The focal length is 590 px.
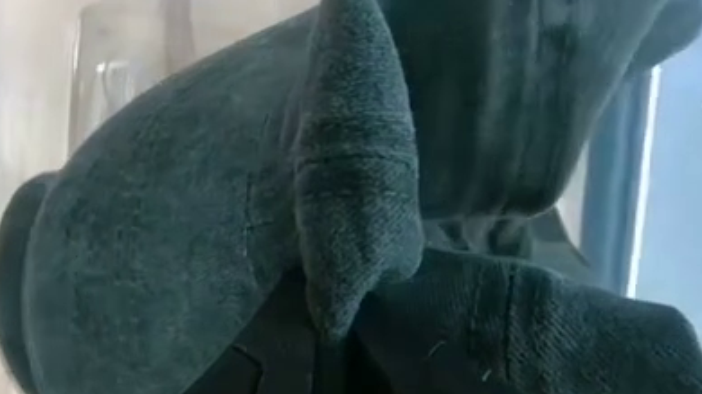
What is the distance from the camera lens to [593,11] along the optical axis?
132mm

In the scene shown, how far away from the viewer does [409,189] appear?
99 mm

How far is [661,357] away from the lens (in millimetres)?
97

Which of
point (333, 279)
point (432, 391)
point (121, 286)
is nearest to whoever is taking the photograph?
point (432, 391)

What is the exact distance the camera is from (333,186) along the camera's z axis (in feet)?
0.313

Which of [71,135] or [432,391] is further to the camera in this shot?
[71,135]

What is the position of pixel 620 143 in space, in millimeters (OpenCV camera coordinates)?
(152, -31, 358)

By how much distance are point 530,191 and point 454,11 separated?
4.2cm

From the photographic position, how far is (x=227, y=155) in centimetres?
11.9

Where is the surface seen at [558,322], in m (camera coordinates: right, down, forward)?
(0.033, 0.020, 0.099)

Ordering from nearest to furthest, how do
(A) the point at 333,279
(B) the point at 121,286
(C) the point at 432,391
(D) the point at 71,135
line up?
(C) the point at 432,391 < (A) the point at 333,279 < (B) the point at 121,286 < (D) the point at 71,135

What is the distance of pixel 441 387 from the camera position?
0.215 ft

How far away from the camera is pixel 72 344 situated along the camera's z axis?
117 mm

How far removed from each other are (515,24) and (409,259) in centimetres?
6.0

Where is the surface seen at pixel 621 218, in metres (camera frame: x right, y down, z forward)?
(0.157, 0.013, 0.367)

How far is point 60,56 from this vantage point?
261 mm

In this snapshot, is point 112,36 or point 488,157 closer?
point 488,157

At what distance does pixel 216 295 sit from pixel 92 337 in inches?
1.20

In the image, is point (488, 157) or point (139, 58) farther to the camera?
point (139, 58)

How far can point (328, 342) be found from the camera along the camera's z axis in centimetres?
8.7

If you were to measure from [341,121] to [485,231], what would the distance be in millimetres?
49

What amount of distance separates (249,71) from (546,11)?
0.064 metres

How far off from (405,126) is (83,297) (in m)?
0.075
